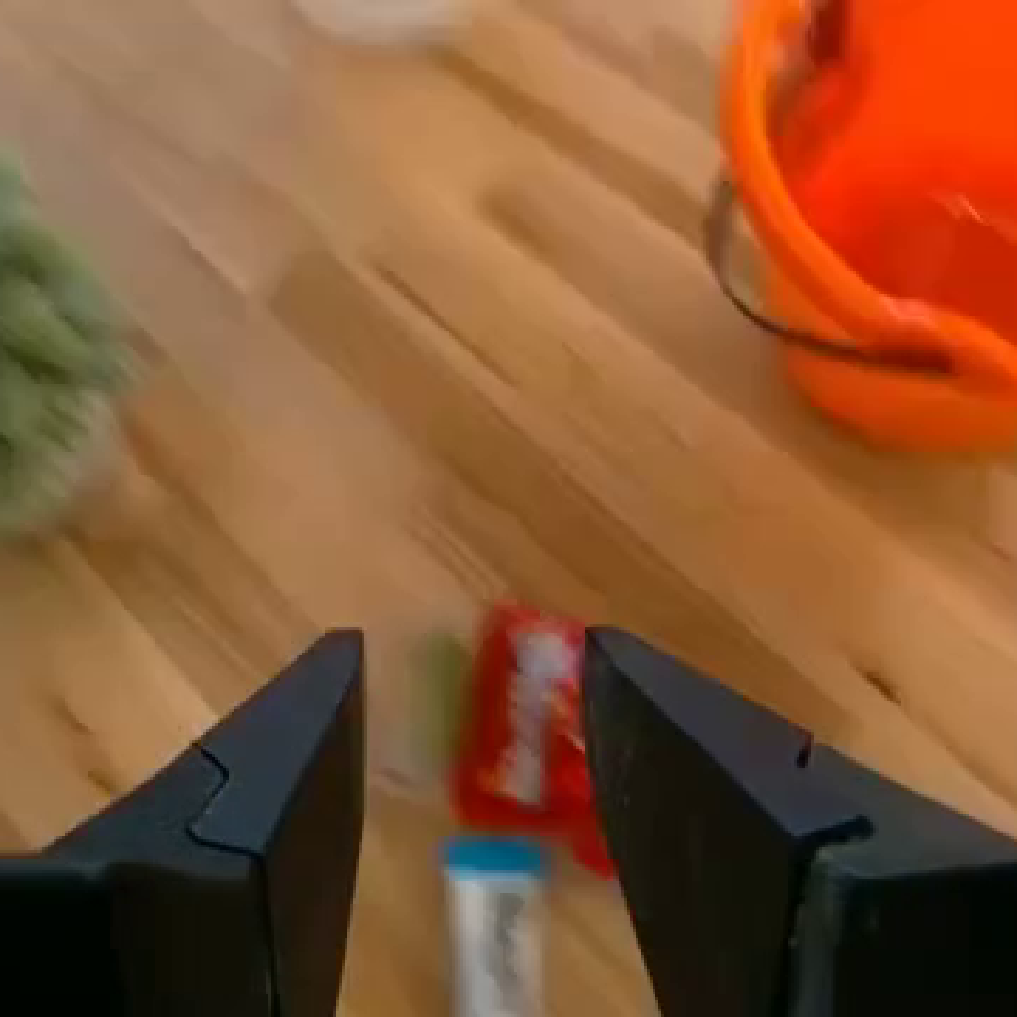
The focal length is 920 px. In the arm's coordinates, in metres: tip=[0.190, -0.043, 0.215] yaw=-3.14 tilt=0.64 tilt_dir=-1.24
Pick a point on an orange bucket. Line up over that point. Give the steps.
Orange bucket: pixel (1007, 156)
Going straight down, the gripper lands at: (580, 711)
Gap right in the image ≈ 0.155 m
Gap up in the image ≈ 0.188 m
Image right, in the arm's axes = (cos(yaw), sin(yaw)) = (cos(-3.14), sin(-3.14)) = (-1.000, -0.002)
Image up, in the arm's axes = (-sin(yaw), cos(yaw)) = (0.002, -1.000)
Move = gap right · image right + gap up · image up = 0.155 · (-1.000, -0.002) + 0.188 · (0.002, -1.000) = (-0.155, -0.188) m
Goal = tip + move = (0.190, -0.043) + (-0.155, -0.188) = (0.035, -0.231) m
Distance to move = √((-0.155)² + (-0.188)²) = 0.244 m
Already lined up (within 0.02 m)? 0.244 ≥ 0.02, so no
